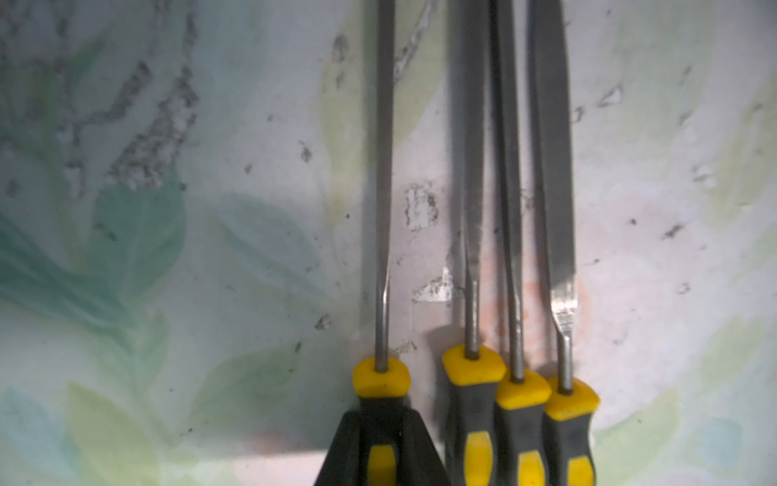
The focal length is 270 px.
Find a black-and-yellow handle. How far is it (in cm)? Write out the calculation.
Pixel: (570, 409)
Edges: (543, 431), (588, 433)
Apparent span = sqrt((588 - 543)^2 + (433 - 431)^2) = 45 px
Real span ≈ 1.4 cm
Distance from the camera = focal length * real span / apparent span = 270 * 1.4 / 45 = 8.4 cm
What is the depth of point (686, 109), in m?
0.068
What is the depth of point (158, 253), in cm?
7.2
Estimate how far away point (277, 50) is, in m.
0.059
